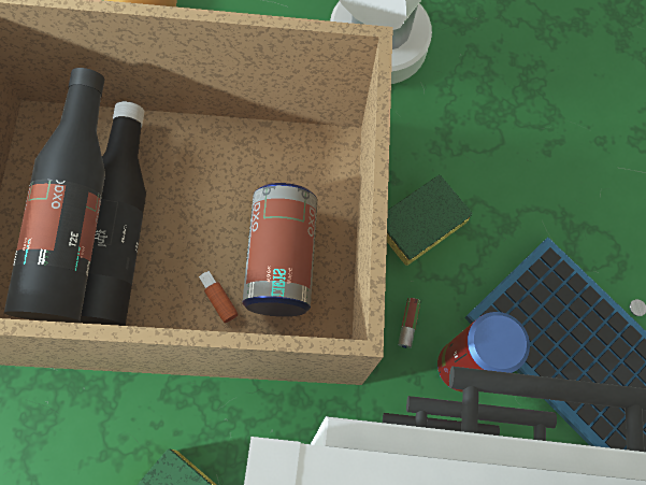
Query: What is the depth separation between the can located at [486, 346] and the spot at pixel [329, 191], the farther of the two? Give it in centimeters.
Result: 18.2 centimetres.
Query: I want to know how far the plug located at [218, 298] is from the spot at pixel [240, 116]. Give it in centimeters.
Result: 21.3 centimetres.
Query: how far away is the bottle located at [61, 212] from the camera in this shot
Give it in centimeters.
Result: 57.9 centimetres.
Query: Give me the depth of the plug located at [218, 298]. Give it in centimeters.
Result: 67.0 centimetres.
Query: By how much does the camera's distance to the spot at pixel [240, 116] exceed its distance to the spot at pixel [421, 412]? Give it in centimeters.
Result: 30.3 centimetres.
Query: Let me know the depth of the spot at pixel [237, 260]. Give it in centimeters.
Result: 69.9 centimetres.
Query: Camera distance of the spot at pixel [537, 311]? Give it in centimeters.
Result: 68.2 centimetres.
